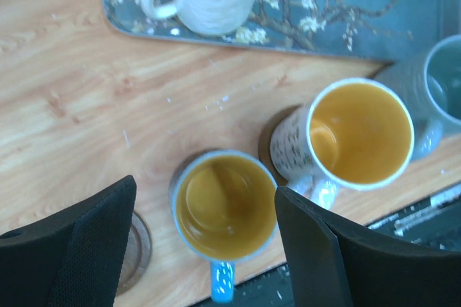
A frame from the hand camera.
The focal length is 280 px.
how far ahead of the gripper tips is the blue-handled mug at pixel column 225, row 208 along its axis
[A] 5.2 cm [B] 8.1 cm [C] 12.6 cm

B

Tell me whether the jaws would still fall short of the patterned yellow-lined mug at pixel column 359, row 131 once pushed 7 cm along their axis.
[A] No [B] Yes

B

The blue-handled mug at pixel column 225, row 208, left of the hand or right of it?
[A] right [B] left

A

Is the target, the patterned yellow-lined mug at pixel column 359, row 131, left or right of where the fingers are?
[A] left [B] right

B

